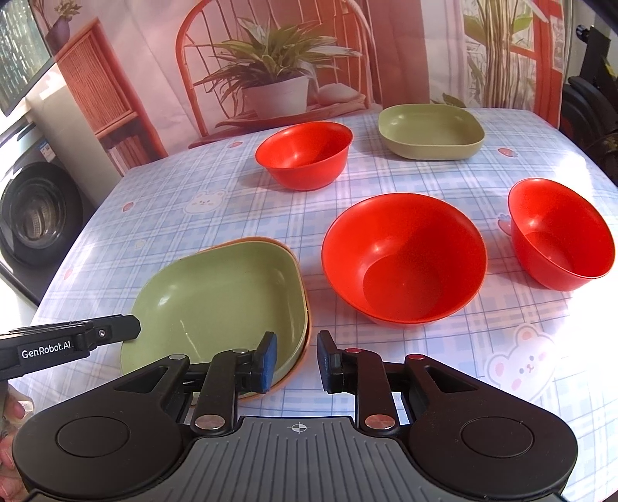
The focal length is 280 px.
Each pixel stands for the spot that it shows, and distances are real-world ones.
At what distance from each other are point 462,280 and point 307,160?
0.257 m

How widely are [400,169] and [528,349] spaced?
0.244 meters

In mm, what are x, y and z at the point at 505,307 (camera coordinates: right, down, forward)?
(164, 29, 182)

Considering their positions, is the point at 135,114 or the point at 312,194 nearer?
the point at 312,194

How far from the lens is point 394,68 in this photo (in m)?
0.460

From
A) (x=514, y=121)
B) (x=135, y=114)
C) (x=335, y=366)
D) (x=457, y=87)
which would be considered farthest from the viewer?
(x=135, y=114)

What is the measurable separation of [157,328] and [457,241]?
231 millimetres

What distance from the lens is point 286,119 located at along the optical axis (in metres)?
0.571

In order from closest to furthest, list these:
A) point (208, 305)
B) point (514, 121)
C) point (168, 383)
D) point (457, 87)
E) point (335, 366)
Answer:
point (168, 383) → point (335, 366) → point (208, 305) → point (514, 121) → point (457, 87)

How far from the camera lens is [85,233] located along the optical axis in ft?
1.457

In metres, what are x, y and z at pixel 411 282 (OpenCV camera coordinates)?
(0.092, 0.010, 0.219)

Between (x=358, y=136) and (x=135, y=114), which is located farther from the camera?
(x=135, y=114)

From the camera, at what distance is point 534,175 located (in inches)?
10.05

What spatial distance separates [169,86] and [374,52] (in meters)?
0.443

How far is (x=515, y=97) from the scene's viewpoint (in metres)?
0.421

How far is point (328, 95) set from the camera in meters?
0.525

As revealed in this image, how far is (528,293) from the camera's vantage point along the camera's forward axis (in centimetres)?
18.1

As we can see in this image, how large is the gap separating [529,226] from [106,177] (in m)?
1.516

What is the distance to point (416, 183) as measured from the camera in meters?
0.293

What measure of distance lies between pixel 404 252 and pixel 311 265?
83 mm

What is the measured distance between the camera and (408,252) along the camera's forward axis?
23.4 cm

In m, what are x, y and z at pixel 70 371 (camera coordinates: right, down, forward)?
(-0.267, 0.120, 0.248)

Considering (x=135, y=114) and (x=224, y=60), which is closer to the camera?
(x=224, y=60)
